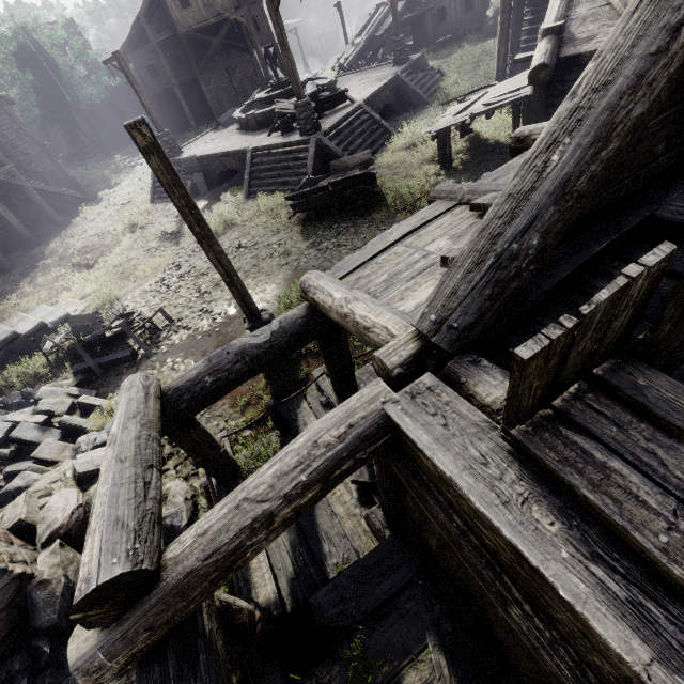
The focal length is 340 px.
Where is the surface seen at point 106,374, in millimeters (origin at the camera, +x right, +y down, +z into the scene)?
(-6379, 882, 9258)

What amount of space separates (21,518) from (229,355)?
4397 millimetres

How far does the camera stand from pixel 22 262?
1953 centimetres

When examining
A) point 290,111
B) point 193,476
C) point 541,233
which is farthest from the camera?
point 290,111

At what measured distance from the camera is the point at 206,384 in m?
4.06

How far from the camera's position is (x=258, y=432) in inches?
257

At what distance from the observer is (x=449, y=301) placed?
6.89 feet

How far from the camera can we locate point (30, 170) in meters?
22.8

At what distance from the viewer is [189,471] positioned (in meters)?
6.31

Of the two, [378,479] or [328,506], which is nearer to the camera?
[378,479]

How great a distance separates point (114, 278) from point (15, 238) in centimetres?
1437

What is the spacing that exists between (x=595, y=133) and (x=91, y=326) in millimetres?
12851

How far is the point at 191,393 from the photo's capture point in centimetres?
402

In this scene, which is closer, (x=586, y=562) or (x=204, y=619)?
(x=586, y=562)

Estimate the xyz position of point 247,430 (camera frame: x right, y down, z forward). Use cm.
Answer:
(-183, 171, 662)

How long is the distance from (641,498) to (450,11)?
3747 centimetres

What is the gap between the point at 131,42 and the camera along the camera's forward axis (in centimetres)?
2872

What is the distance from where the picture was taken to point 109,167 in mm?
29266

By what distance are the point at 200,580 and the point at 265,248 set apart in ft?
36.0

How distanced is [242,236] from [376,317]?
1161 centimetres

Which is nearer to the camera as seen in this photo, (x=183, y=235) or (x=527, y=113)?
(x=527, y=113)

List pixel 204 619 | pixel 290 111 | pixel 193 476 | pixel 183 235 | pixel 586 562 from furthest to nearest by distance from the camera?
pixel 290 111
pixel 183 235
pixel 193 476
pixel 204 619
pixel 586 562

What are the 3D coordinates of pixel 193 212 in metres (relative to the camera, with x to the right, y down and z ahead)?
(-2.30, -2.02, 5.32)
